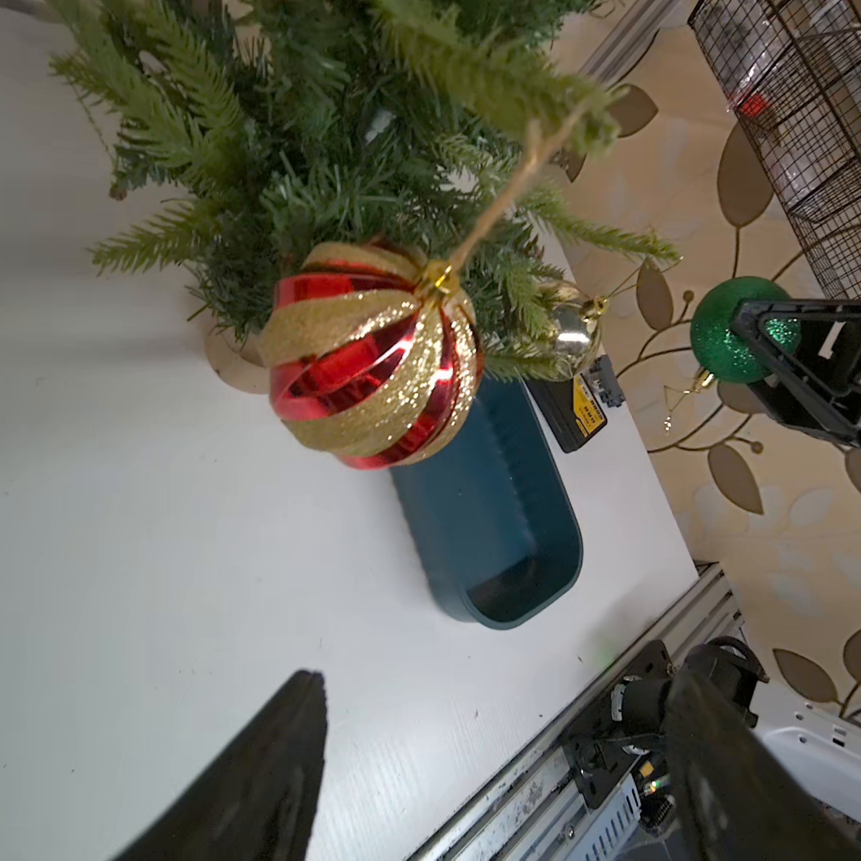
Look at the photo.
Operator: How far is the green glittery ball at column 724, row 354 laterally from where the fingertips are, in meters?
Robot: Right: 0.13 m
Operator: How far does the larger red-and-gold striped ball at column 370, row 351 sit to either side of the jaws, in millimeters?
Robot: Left: 37 mm
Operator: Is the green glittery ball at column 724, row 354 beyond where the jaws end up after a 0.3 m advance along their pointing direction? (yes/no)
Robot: No
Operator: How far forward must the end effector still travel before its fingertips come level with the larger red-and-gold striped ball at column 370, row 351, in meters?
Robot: 0.07 m
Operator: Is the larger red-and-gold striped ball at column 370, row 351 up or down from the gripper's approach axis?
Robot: Up
